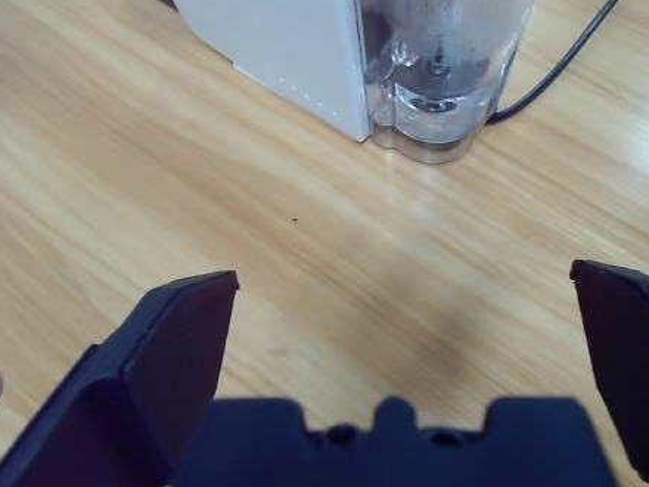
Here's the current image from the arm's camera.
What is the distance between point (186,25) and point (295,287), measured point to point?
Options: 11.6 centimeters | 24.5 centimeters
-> 24.5 centimeters
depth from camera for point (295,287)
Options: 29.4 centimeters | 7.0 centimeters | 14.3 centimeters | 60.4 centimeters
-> 29.4 centimeters
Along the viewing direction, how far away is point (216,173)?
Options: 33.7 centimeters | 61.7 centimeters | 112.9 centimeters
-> 33.7 centimeters
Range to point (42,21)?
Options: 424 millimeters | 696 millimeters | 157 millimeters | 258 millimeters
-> 424 millimeters
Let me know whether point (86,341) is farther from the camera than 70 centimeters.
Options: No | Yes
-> No
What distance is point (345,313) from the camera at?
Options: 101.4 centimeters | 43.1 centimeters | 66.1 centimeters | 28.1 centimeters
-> 28.1 centimeters
